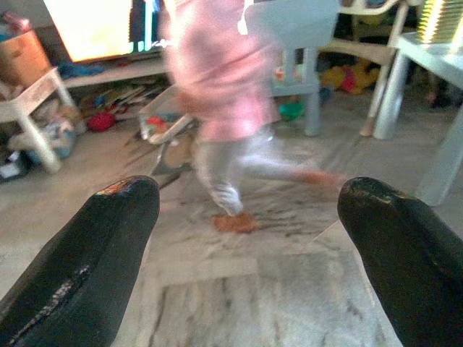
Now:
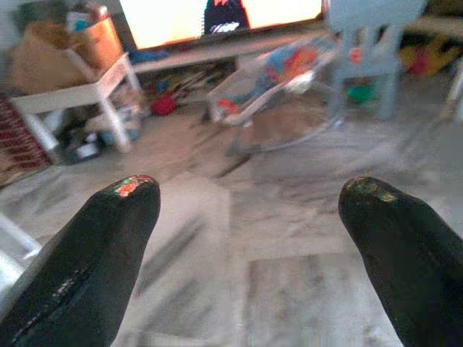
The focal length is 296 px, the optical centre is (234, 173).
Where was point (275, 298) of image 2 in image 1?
[183, 326]
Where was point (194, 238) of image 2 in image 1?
hidden
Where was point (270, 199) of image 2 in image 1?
[192, 219]
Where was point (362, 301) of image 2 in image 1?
[268, 323]
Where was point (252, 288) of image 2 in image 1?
[161, 315]
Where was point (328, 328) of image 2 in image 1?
out of view
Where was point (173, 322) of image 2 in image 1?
out of view
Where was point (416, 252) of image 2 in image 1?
on the gripper
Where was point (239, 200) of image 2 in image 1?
[161, 221]
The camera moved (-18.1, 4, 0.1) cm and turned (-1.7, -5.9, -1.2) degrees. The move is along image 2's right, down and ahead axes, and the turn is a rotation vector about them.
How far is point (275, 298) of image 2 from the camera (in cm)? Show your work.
In image 1: (183, 326)
Lens distortion: small
Corrected for the turn = (183, 326) rotated by (1.7, 5.9, 1.2) degrees = (211, 312)
Disparity in x = 211 − 275 = -64 px
Pixels from centre = 211 − 234 = -23 px
Depth = (focal length × move right − pixels from centre × move ahead) / disparity = (296 × (-18.1) − (-23) × 0.1) / (-64) = (-5357.6 − (-2.3)) / (-64) = -5355.3 / (-64) = 83.7 cm
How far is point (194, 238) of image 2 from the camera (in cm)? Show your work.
In image 1: hidden, so can't triangulate
Depth ≈ 104.1 cm
